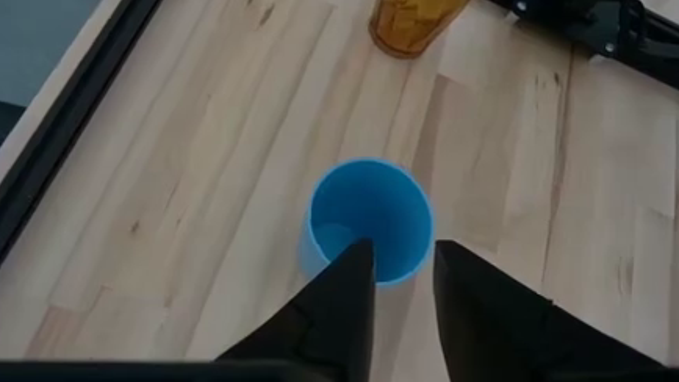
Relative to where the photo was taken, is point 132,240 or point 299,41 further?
point 299,41

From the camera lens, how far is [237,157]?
403mm

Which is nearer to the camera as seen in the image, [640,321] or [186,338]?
[186,338]

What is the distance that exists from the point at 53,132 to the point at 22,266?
93mm

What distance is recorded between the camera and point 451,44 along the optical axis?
1.619 feet

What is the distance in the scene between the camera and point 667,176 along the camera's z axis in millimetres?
506

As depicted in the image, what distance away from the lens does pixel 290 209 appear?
1.310 ft

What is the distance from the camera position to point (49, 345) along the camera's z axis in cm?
33.2

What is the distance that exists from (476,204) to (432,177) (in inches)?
1.80

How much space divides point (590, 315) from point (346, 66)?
0.307 metres

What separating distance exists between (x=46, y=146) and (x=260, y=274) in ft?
0.565

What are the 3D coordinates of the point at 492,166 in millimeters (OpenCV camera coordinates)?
(140, -22, 457)

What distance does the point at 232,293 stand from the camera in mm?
368

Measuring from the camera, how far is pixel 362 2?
19.09 inches

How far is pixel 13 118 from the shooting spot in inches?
28.56

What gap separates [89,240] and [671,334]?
1.614ft

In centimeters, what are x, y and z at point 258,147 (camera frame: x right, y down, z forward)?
(-6.4, -3.5, 41.0)

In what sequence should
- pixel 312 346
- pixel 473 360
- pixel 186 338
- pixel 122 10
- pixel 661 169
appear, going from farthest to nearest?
1. pixel 661 169
2. pixel 122 10
3. pixel 186 338
4. pixel 473 360
5. pixel 312 346

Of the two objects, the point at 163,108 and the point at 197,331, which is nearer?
the point at 197,331

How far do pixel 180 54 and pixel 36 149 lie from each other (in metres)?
0.132

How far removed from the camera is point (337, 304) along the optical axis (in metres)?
0.075

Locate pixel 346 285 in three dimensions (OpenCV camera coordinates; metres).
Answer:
(0.001, 0.015, 0.082)

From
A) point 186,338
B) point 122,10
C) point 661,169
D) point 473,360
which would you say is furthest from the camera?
point 661,169
